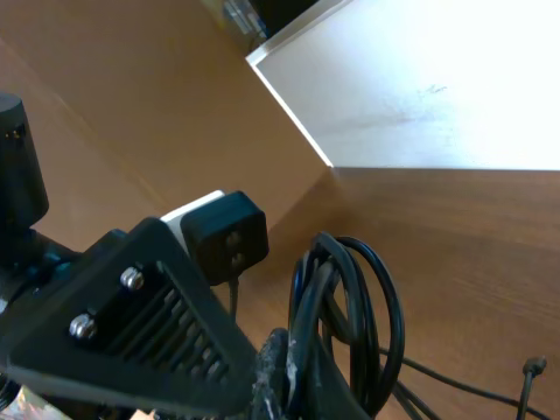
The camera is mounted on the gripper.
<question>Is point 112,278 farther from the camera than point 72,378?
a) No b) Yes</question>
<answer>b</answer>
<question>Find out if point 449,229 is farther than 50 inches from the camera
a) No b) Yes</question>
<answer>a</answer>
<question>Find the depth of point 534,214.
a) 14.2 inches b) 20.2 inches</question>
<answer>b</answer>
